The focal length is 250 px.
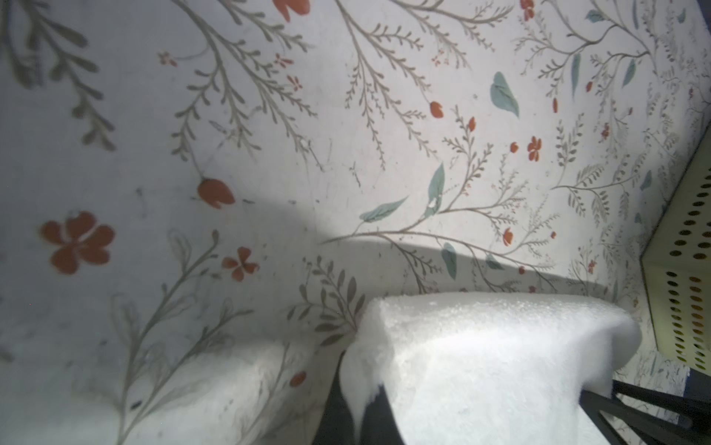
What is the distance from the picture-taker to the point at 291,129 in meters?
0.099

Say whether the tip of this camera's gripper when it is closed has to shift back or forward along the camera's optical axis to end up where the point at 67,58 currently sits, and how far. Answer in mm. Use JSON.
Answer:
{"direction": "back", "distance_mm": 24}

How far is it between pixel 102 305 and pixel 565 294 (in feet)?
0.978

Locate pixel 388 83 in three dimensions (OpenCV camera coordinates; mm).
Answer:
(15, -60, 116)

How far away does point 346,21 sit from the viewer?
10.4 cm

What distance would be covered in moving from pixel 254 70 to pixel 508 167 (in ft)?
0.510

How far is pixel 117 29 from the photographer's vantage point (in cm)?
7.4

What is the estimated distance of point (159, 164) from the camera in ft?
0.268

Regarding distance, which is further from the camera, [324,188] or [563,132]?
[563,132]

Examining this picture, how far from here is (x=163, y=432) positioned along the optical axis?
90 mm

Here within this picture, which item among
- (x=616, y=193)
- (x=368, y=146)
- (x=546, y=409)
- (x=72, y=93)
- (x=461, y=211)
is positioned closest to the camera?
(x=72, y=93)

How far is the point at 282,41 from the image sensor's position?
0.308 feet

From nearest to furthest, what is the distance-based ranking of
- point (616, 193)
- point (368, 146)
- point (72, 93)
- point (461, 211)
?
1. point (72, 93)
2. point (368, 146)
3. point (461, 211)
4. point (616, 193)

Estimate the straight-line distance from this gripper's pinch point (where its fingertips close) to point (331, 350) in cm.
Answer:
2.7

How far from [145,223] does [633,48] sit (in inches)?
14.90

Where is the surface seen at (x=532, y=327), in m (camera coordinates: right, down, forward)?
(0.121, 0.067, 0.171)

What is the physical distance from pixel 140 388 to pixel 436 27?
7.41 inches

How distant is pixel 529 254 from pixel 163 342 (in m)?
0.219

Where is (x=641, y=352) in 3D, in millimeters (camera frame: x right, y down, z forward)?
(372, 158, 324)

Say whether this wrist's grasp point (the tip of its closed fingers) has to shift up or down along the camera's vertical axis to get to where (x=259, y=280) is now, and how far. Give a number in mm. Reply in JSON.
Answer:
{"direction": "up", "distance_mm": 29}

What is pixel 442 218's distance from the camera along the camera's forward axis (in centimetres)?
14.1

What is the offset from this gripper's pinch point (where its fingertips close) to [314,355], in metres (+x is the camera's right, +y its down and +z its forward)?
(-0.018, 0.006, 0.020)

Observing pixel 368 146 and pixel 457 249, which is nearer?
pixel 368 146

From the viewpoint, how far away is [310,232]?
0.351 feet

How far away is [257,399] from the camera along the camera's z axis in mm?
104

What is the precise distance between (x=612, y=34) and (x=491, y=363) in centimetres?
26.4
